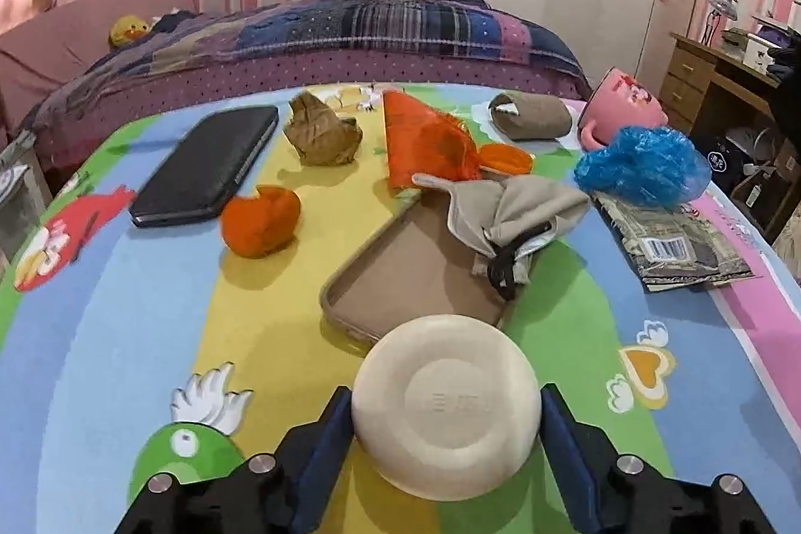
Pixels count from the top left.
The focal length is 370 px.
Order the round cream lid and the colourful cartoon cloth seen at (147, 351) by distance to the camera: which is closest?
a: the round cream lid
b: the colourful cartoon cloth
a

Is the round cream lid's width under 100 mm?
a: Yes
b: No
a

